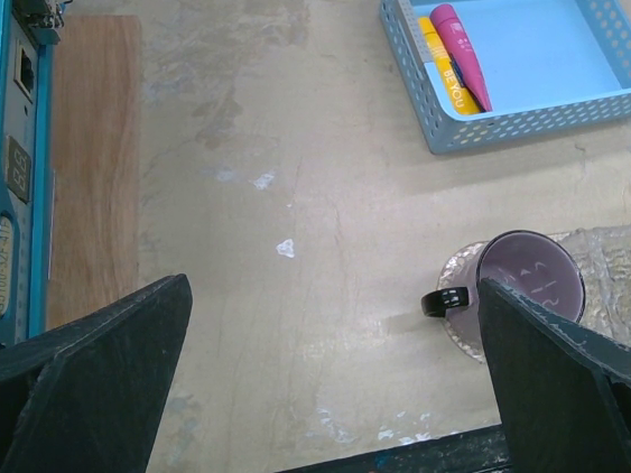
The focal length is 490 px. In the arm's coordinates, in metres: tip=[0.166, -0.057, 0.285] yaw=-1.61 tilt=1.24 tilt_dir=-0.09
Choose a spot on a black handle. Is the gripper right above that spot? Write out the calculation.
Black handle: pixel (451, 298)
Going straight down, the gripper lands at: (296, 362)
Offset right in the image ≈ 0.111 m
Offset up in the image ≈ 0.042 m
Image right, in the arm's axes = (cos(yaw), sin(yaw)) = (cos(-1.61), sin(-1.61)) = (-0.039, -0.999)
Image up, in the arm's axes = (-sin(yaw), cos(yaw)) = (0.999, -0.039)
Move = offset right × image right + offset up × image up = 0.111 × (-0.039, -0.999) + 0.042 × (0.999, -0.039) = (0.038, -0.113) m
New position = tip + move = (0.166, -0.057) + (0.038, -0.113) = (0.204, -0.170) m
Distance to move = √(0.038² + (-0.113)²) = 0.119 m
Lined up (within 0.02 m)? 0.119 ≥ 0.02, so no
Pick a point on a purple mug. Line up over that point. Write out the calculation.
Purple mug: pixel (523, 260)
Going straight down, the gripper lands at: (296, 362)
Offset right in the image ≈ 0.183 m
Offset up in the image ≈ 0.080 m
Image right, in the arm's axes = (cos(yaw), sin(yaw)) = (cos(-1.61), sin(-1.61)) = (-0.039, -0.999)
Image up, in the arm's axes = (-sin(yaw), cos(yaw)) = (0.999, -0.039)
Move = offset right × image right + offset up × image up = 0.183 × (-0.039, -0.999) + 0.080 × (0.999, -0.039) = (0.073, -0.186) m
New position = tip + move = (0.166, -0.057) + (0.073, -0.186) = (0.239, -0.243) m
Distance to move = √(0.073² + (-0.186)²) = 0.200 m
Lined up to begin with (within 0.02 m)? 0.200 ≥ 0.02, so no
